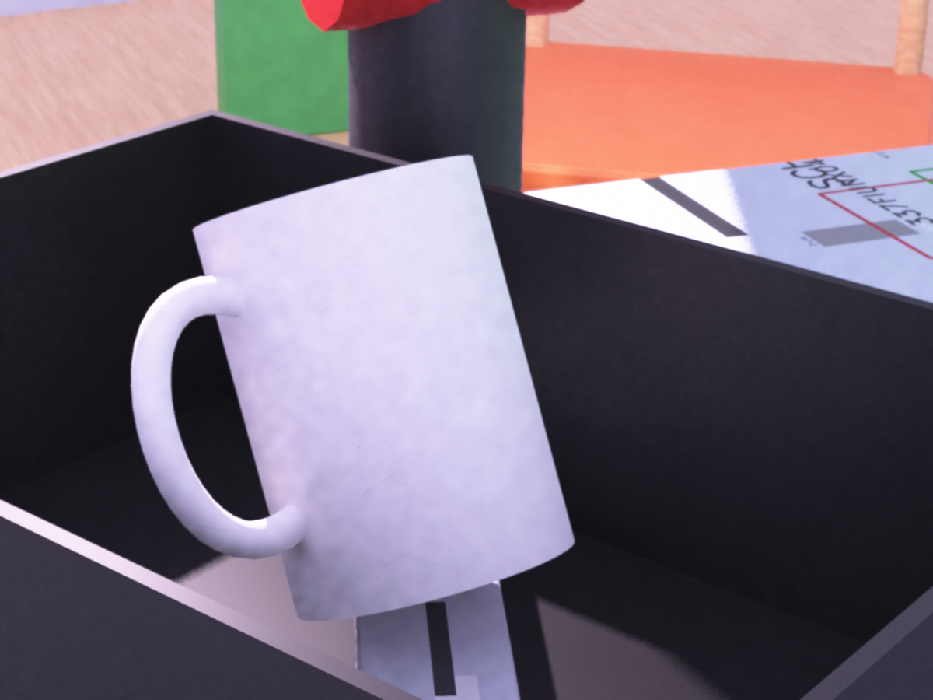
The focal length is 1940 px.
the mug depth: 49.9 centimetres
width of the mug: 10.7 centimetres
